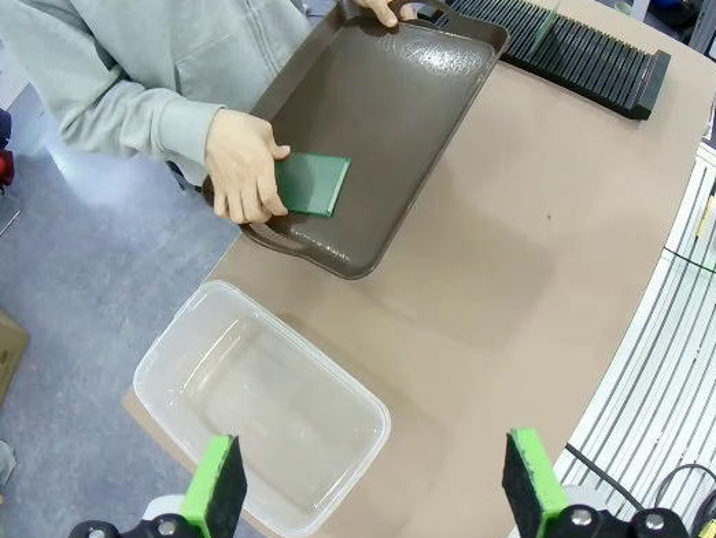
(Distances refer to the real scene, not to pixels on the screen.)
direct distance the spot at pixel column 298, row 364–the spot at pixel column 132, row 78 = 0.486m
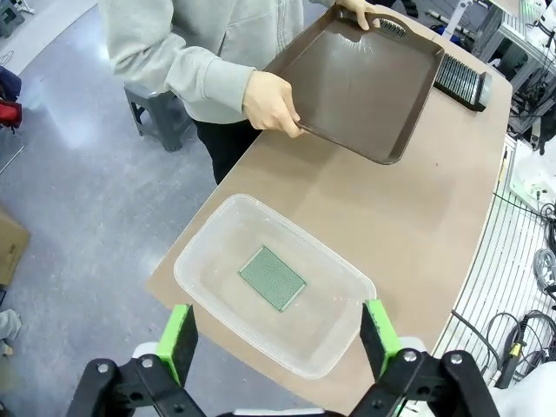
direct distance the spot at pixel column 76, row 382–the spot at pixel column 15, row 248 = 0.846m
